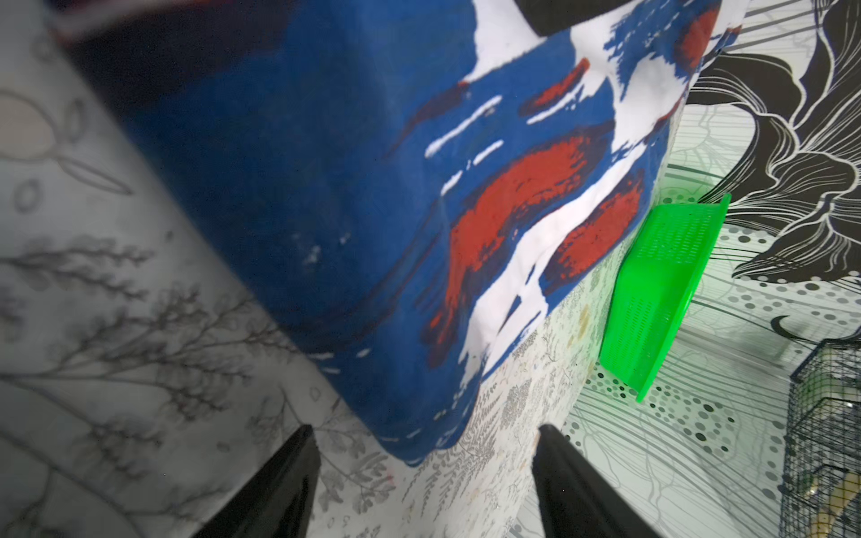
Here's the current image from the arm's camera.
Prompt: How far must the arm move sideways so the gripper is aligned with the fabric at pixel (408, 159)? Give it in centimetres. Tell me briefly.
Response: Looks like 0.6 centimetres to the left.

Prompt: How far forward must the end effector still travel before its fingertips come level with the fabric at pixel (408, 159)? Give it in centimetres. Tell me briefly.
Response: Approximately 2.1 centimetres.

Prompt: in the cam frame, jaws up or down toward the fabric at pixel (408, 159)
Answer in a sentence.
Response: It has to go up to point at the fabric at pixel (408, 159).

